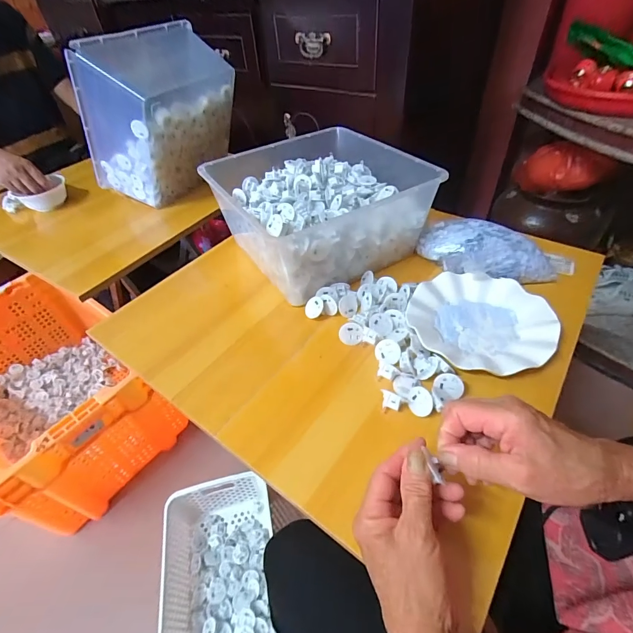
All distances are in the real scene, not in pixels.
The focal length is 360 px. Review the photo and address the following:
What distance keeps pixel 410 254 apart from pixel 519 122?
78.1 cm

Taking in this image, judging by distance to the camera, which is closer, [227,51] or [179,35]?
[179,35]

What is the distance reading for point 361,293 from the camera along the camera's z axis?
0.538 meters

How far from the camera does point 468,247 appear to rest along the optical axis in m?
0.561

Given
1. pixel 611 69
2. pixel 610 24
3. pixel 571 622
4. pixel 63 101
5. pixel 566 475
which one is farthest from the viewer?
pixel 63 101

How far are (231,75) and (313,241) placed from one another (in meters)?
0.530

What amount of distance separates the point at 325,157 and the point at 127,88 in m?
0.369

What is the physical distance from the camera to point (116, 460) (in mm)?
822

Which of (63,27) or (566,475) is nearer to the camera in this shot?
(566,475)

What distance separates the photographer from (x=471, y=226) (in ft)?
1.929

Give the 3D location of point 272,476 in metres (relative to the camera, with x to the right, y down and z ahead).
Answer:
(-0.045, 0.165, 0.368)

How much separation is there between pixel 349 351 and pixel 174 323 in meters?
0.272

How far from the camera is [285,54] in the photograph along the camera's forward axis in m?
0.808

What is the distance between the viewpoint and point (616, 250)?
3.853 ft

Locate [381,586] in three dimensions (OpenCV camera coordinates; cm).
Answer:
(4.6, 19.0, 25.1)

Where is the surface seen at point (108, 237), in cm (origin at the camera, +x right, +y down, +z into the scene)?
(-48.3, -18.4, 83.0)

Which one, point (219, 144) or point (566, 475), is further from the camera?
point (219, 144)

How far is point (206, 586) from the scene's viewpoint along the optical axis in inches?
27.68

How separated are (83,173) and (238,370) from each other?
0.928 m

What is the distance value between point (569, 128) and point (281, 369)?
36.51 inches

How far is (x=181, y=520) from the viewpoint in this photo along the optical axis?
2.616 feet

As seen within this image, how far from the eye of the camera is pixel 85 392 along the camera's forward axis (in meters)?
1.046

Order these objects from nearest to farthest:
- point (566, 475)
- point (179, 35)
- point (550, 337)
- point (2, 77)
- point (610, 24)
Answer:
1. point (566, 475)
2. point (550, 337)
3. point (179, 35)
4. point (610, 24)
5. point (2, 77)
